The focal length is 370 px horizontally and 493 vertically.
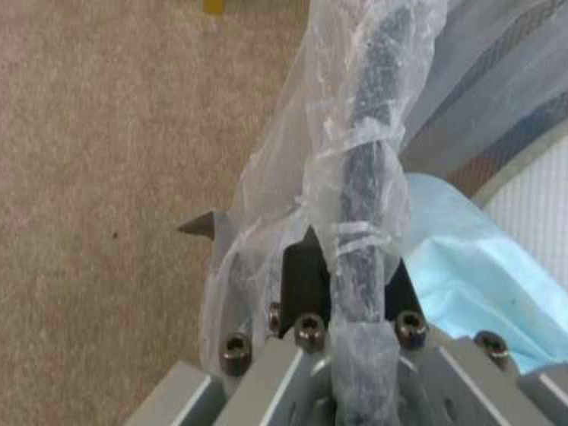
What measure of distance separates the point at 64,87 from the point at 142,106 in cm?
8.2

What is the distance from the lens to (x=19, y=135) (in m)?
0.386

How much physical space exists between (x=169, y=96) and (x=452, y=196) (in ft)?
1.130

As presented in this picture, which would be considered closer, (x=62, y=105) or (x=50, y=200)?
(x=50, y=200)

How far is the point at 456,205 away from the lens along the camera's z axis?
0.618ft

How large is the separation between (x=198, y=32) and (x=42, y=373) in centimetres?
33.6

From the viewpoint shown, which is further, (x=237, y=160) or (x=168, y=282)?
(x=237, y=160)

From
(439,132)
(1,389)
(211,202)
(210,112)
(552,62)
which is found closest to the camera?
(552,62)

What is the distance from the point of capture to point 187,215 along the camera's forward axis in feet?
1.294

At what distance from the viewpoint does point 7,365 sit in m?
0.310

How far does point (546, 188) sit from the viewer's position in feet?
0.580

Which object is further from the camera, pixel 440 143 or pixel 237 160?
pixel 237 160

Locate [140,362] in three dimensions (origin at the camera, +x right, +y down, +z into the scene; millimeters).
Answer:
(-129, 101, 333)

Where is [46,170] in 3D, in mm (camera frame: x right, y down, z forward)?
(-235, -31, 379)

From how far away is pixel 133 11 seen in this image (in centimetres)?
47.7

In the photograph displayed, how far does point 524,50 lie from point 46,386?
1.239ft

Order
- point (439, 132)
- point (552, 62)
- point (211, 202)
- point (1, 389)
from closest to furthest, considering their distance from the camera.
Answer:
point (552, 62) → point (439, 132) → point (1, 389) → point (211, 202)

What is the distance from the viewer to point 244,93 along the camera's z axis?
18.07 inches

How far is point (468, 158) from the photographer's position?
0.198 metres

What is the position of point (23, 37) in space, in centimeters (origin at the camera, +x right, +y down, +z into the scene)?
(-28.8, -14.6, 43.1)

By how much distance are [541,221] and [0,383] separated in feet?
1.293

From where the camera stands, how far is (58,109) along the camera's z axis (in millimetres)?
406
